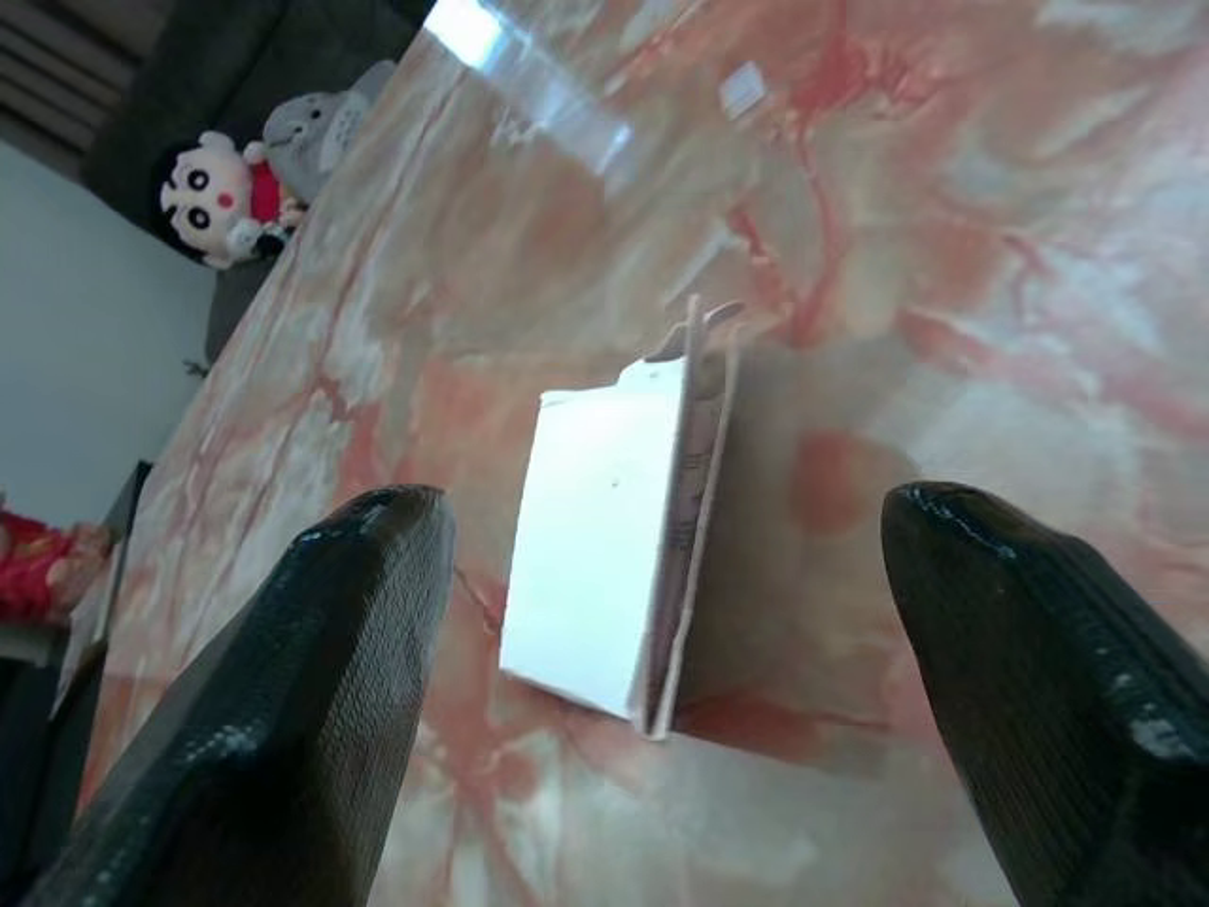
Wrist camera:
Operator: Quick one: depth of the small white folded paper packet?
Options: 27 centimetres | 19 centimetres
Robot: 19 centimetres
